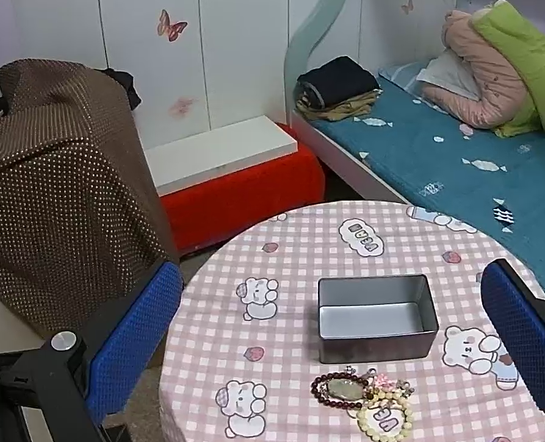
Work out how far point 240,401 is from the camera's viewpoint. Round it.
Approx. 17 in.
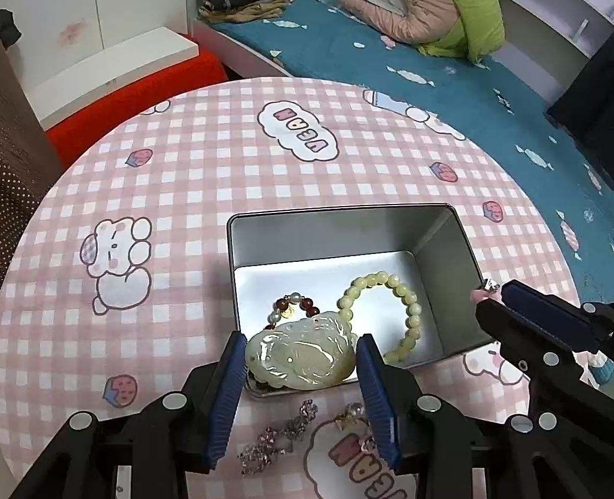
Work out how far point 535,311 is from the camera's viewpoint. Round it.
Approx. 5 in.
